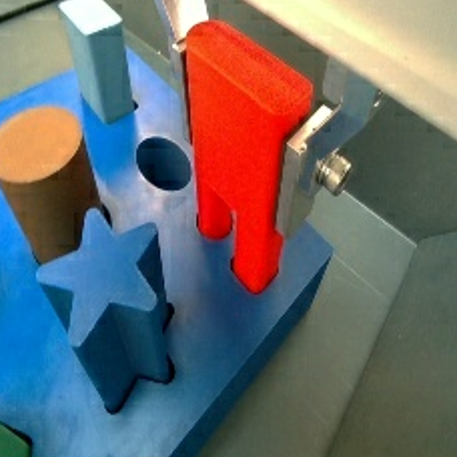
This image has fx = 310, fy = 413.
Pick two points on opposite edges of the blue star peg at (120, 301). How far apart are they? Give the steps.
True size ≈ 4.2 cm
Edges: (69, 328), (162, 280)
Size in the image = √((162 - 69)² + (328 - 280)²) = 105 px
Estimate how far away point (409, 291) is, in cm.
21.8
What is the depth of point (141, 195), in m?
0.196
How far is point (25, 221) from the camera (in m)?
0.142
